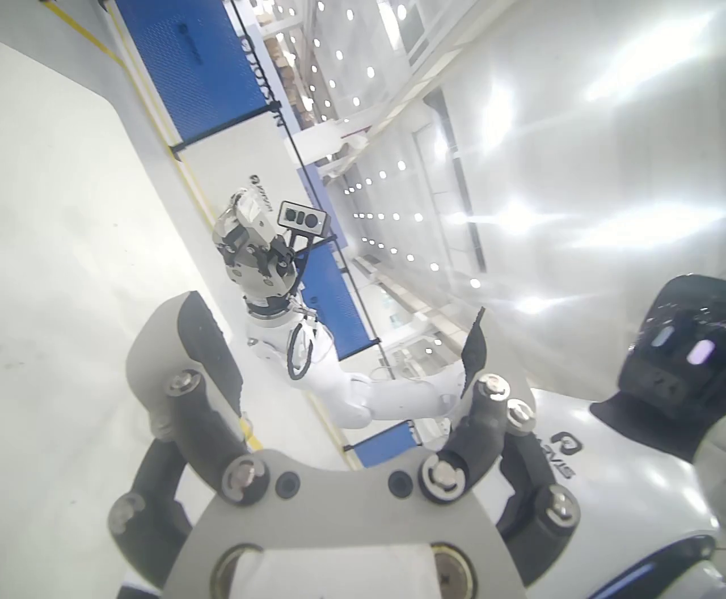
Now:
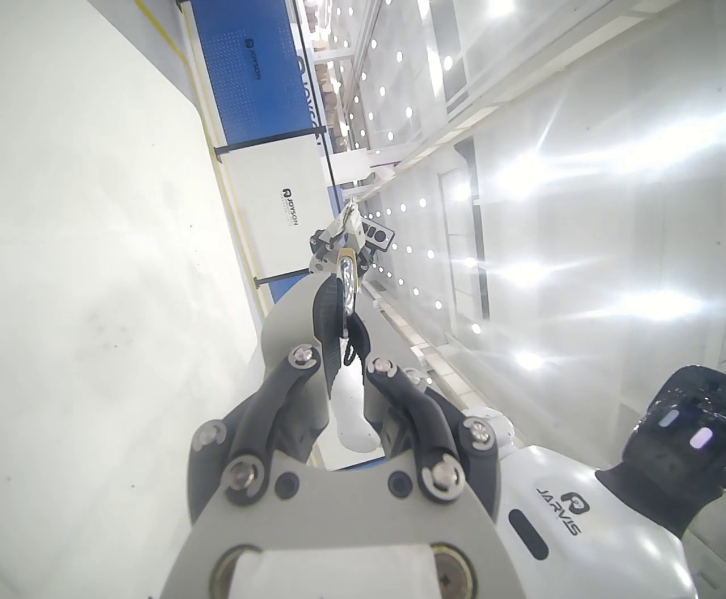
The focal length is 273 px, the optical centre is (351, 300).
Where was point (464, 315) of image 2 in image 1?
[461, 272]
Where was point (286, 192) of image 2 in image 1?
[253, 178]
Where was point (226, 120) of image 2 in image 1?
[176, 115]
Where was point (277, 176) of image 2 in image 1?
[240, 164]
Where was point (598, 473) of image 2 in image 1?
[592, 407]
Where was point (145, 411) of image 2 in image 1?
[77, 422]
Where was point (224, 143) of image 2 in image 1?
[179, 139]
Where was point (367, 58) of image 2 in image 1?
[317, 23]
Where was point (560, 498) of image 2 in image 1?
[550, 440]
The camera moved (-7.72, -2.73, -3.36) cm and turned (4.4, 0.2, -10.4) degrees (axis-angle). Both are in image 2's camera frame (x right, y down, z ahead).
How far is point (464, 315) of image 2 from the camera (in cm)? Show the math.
Same point in image 1: (461, 272)
Lens distortion: small
Corrected for the turn = (461, 272) rotated by (-4.4, -0.2, 10.4) degrees = (461, 313)
Disparity in x = 461 - 464 = -3 px, too small to triangulate
Depth ≈ 556.6 cm
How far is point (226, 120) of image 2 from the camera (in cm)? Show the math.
Same point in image 1: (176, 115)
Lens distortion: too large to triangulate
Depth ≈ 253.7 cm
